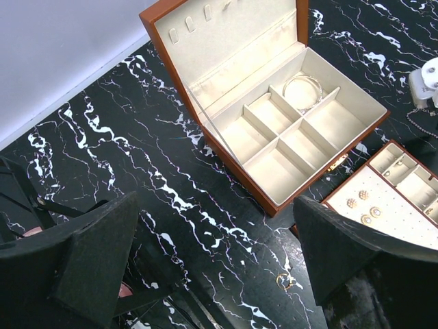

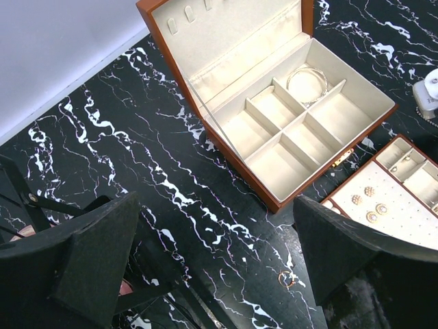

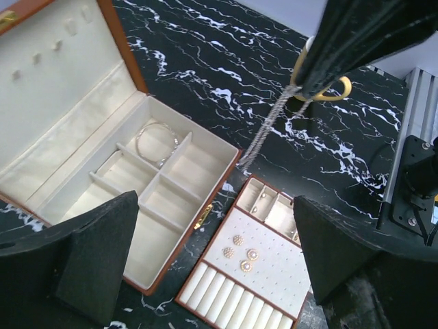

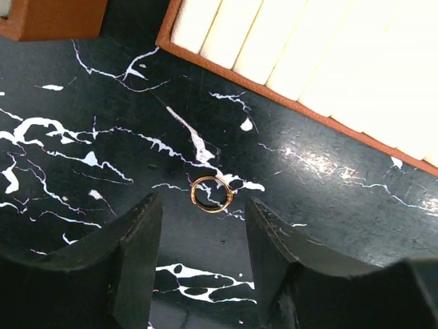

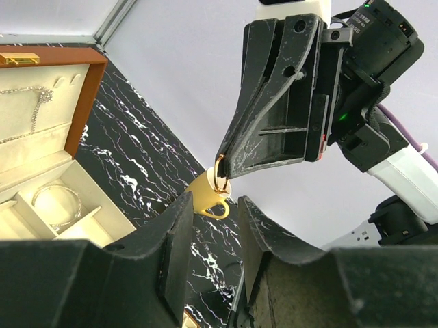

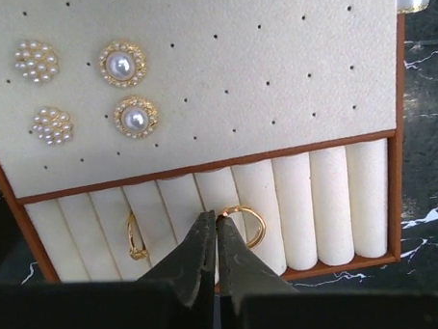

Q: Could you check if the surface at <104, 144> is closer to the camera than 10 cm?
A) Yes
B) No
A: B
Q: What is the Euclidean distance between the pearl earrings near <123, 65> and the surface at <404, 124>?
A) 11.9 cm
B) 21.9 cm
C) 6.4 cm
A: A
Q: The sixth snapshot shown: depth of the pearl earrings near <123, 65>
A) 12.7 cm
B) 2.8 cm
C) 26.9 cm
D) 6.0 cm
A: A
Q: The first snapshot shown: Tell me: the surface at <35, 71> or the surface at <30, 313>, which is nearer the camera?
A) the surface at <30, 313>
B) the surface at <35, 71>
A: A
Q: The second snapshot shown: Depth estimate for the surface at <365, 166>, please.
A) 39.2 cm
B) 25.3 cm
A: A
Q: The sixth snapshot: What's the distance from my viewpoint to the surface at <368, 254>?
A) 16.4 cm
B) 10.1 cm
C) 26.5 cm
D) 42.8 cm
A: A
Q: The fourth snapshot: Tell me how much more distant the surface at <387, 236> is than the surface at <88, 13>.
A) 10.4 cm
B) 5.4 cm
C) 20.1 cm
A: B
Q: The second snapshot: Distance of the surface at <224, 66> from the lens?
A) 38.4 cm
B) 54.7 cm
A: A
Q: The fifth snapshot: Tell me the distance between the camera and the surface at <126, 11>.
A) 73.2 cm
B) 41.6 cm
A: A
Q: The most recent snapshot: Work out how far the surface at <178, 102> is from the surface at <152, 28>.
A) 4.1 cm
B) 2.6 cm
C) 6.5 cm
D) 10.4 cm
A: B
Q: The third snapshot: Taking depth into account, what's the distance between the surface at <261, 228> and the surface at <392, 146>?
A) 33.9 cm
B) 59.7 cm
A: A
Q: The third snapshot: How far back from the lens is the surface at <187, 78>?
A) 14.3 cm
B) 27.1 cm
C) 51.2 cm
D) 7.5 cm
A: C
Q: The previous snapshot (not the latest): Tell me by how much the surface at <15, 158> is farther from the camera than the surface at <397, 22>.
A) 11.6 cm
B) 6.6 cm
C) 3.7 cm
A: A
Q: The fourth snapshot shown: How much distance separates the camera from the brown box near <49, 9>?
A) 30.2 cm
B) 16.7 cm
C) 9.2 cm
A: C
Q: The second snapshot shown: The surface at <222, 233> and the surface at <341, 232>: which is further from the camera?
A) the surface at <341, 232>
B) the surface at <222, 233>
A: B
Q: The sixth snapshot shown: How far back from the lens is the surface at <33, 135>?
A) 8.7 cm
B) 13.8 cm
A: B
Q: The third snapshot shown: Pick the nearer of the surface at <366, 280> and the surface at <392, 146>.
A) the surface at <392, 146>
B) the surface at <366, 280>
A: B
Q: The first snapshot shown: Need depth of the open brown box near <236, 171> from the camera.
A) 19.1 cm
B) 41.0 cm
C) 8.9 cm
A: B
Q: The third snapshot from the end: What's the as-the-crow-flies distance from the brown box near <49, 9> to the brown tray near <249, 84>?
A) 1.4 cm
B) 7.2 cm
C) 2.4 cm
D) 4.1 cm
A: B
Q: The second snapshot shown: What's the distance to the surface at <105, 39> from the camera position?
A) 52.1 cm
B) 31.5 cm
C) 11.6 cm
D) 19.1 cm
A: A
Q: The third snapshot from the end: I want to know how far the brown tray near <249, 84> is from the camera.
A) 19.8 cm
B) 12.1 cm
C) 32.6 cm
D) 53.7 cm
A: B
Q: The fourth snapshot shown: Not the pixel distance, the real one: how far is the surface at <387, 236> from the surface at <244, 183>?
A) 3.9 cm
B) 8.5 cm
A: B
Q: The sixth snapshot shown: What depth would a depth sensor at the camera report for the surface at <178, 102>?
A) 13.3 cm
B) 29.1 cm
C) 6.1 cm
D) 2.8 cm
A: A
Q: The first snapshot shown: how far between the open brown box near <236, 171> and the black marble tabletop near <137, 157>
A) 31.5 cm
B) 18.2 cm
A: B
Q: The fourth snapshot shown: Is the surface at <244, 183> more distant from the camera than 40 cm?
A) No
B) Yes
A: A
